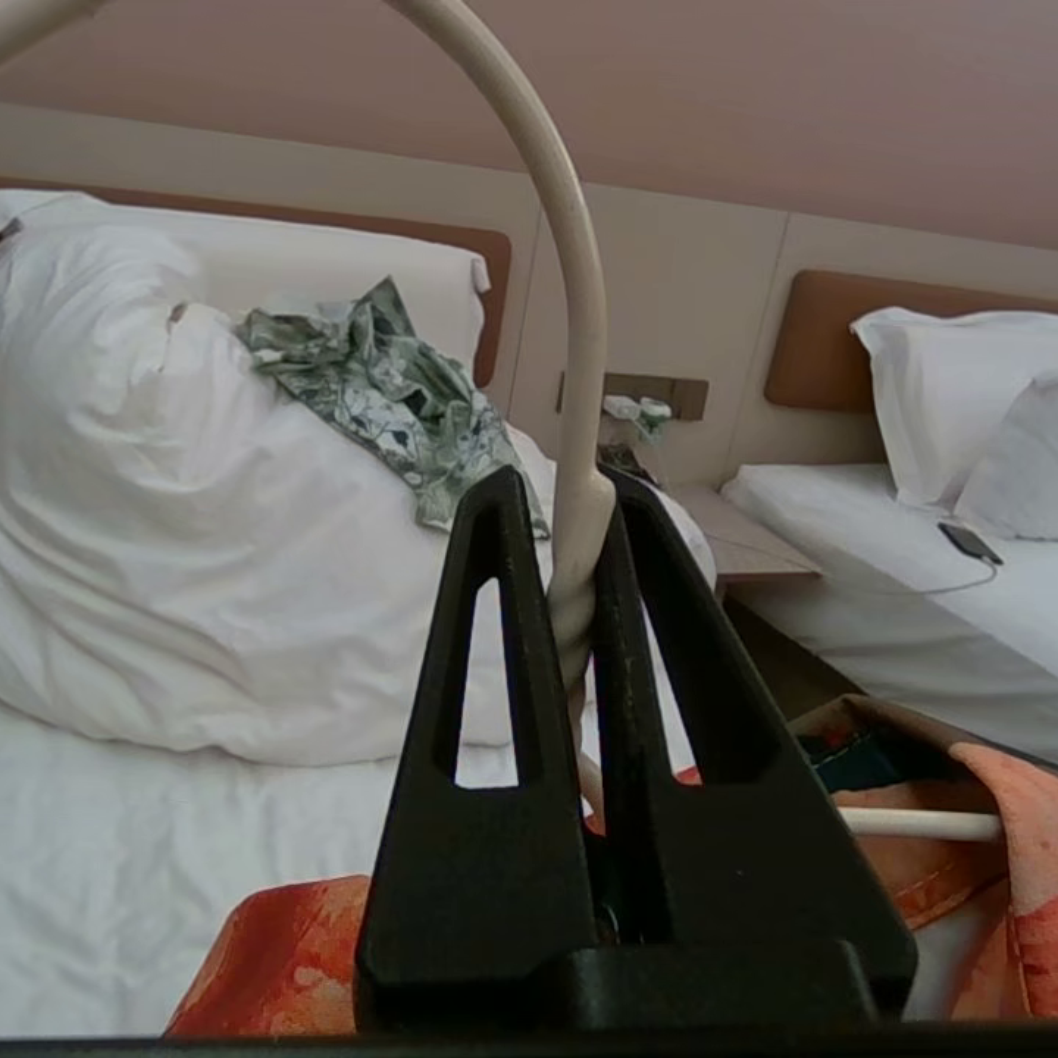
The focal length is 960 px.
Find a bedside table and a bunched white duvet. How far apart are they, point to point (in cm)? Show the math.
Bedside table: at (750, 545), depth ≈ 184.2 cm
Bunched white duvet: at (88, 531), depth ≈ 91.6 cm
Offset across the image ≈ 90.3 cm
Depth offset = 184.2 - 91.6 = 92.6 cm
Straight-line distance = √(offset across the image² + depth offset²) = √(90.3² + 92.6²) = 129.3 cm
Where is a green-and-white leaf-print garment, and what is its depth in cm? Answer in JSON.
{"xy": [391, 390], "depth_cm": 100.6}
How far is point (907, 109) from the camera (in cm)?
195.6
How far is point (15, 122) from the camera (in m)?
1.46
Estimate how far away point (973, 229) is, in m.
2.12
